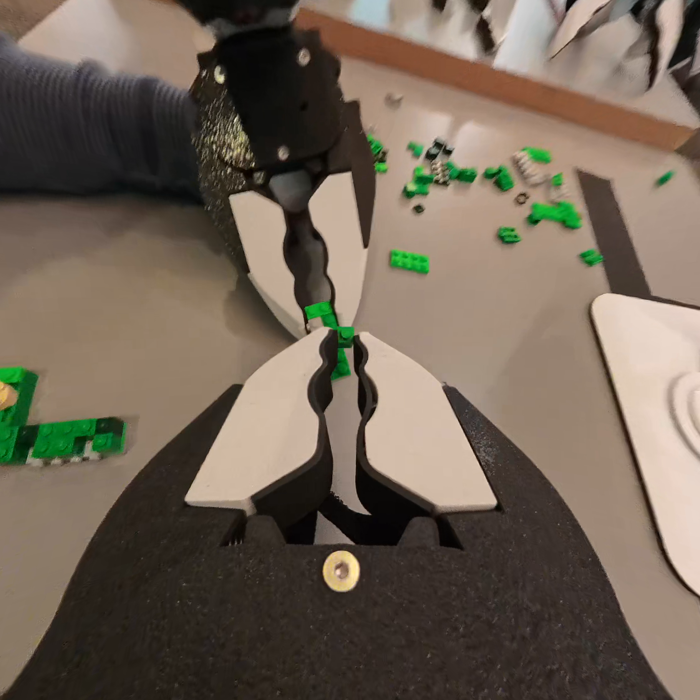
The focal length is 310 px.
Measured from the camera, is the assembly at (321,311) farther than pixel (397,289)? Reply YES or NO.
NO
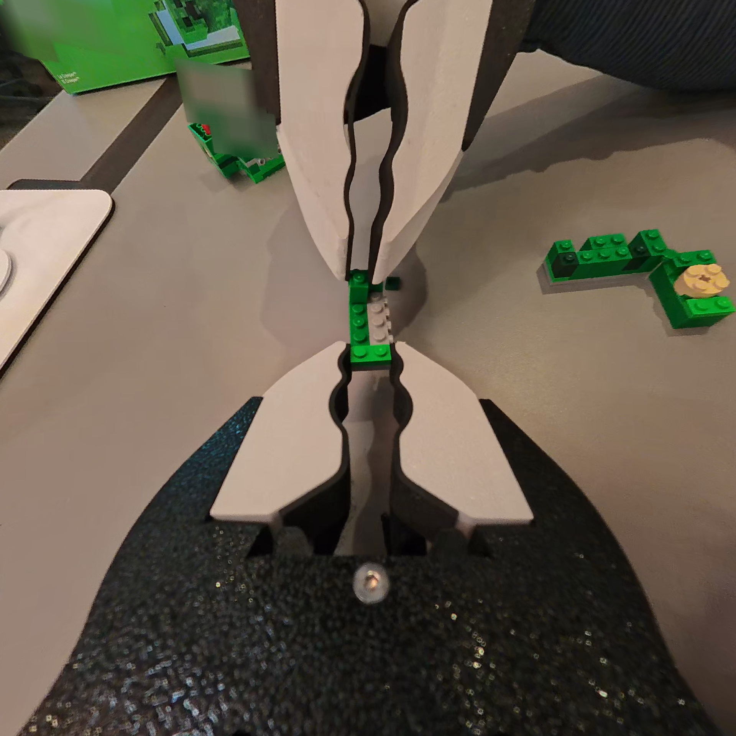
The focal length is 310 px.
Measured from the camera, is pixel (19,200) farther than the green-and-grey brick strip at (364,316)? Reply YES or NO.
YES
